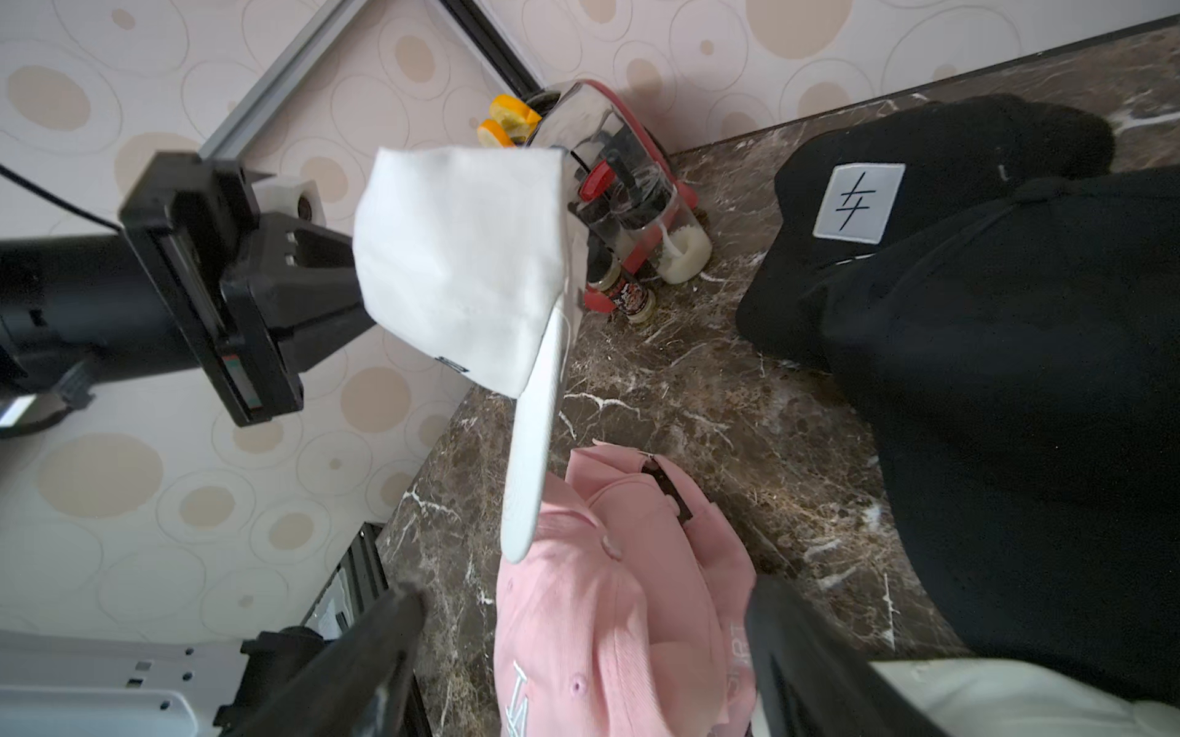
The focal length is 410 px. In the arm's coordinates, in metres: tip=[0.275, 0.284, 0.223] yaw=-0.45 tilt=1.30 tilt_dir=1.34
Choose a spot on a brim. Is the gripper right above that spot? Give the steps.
Brim: at (1051, 579)
Going straight down, the gripper lands at: (842, 706)
Offset right in the image ≈ 0.103 m
Offset up in the image ≈ 0.032 m
Image right, in the arm's axes = (cos(yaw), sin(yaw)) = (cos(-0.45), sin(-0.45)) = (0.900, -0.435)
Image up, in the arm's axes = (-sin(yaw), cos(yaw)) = (0.435, 0.900)
Move = offset right × image right + offset up × image up = 0.103 × (0.900, -0.435) + 0.032 × (0.435, 0.900) = (0.107, -0.016) m
Goal = tip + move = (0.275, 0.284) + (0.107, -0.016) = (0.382, 0.268) m
Length of the move = √(0.107² + (-0.016)²) = 0.108 m
Lined up (within 0.02 m)? 0.108 ≥ 0.02, so no
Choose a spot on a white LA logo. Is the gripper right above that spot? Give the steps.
White LA logo: at (518, 710)
Going straight down, the gripper lands at: (842, 706)
Offset right in the image ≈ -0.132 m
Offset up in the image ≈ -0.003 m
Image right, in the arm's axes = (cos(yaw), sin(yaw)) = (cos(-0.45), sin(-0.45)) = (0.900, -0.435)
Image up, in the arm's axes = (-sin(yaw), cos(yaw)) = (0.435, 0.900)
Move = offset right × image right + offset up × image up = -0.132 × (0.900, -0.435) + (-0.003) × (0.435, 0.900) = (-0.120, 0.055) m
Goal = tip + move = (0.275, 0.284) + (-0.120, 0.055) = (0.155, 0.339) m
Length of the move = √((-0.120)² + 0.055²) = 0.132 m
Lined up (within 0.02 m)? 0.132 ≥ 0.02, so no
